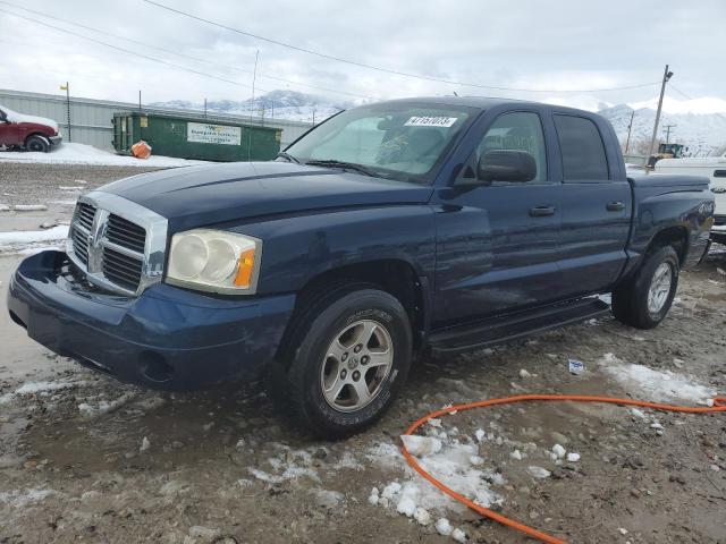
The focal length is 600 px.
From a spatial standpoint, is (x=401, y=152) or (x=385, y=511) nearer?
(x=385, y=511)

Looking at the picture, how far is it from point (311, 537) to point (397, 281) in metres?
1.38

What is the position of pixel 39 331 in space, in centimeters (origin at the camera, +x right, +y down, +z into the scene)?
(-153, 28, 284)

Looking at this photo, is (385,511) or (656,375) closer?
(385,511)

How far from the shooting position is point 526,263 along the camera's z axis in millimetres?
3777

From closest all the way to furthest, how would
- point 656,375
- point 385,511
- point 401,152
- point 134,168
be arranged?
point 385,511, point 401,152, point 656,375, point 134,168

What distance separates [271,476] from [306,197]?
4.21ft

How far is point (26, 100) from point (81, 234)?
28.0 m

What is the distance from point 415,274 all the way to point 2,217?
7.30 m

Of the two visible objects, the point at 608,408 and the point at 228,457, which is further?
the point at 608,408

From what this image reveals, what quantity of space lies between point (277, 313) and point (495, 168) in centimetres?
153

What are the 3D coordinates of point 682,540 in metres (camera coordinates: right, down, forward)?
(1.34, 1.12, 2.52)

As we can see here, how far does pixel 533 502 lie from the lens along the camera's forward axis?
2.68m

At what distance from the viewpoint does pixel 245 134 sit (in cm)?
2397

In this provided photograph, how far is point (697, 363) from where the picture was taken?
4.66 metres

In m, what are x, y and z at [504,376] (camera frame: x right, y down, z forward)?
(0.96, 0.71, 4.07)

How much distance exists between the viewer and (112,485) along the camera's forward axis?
2.54 meters

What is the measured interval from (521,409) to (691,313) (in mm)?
3520

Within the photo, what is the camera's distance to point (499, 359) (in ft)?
14.4

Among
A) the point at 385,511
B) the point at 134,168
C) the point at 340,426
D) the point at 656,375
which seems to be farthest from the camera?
the point at 134,168

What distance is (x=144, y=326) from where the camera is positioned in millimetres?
2432

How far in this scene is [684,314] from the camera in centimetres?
609

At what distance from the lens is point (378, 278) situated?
317 centimetres
